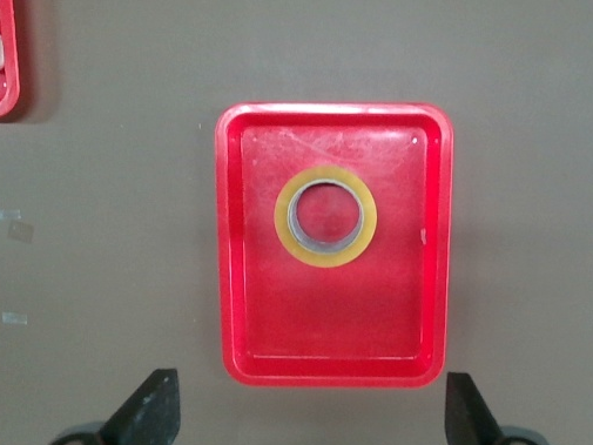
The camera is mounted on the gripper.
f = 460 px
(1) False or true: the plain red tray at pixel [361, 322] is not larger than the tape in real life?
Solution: False.
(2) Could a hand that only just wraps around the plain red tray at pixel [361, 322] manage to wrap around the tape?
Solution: Yes.
